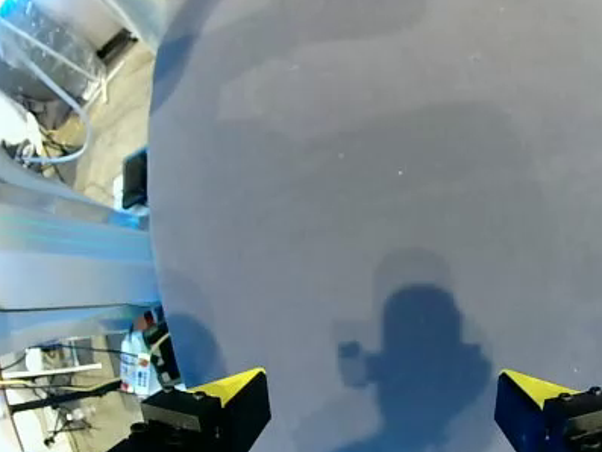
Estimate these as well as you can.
- What distance separates point x=137, y=178 from the camera? Round it.
- 0.98m
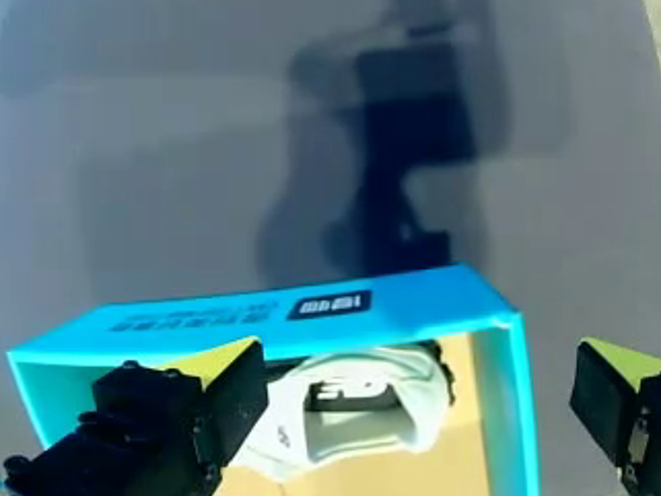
- What distance separates point x=301, y=256 from the camera? Round it.
- 0.37m
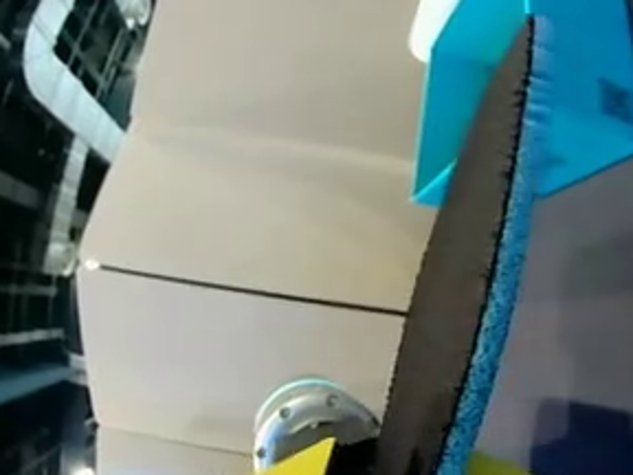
- What distance separates point x=31, y=179 from the camera? Round it.
- 5.01m
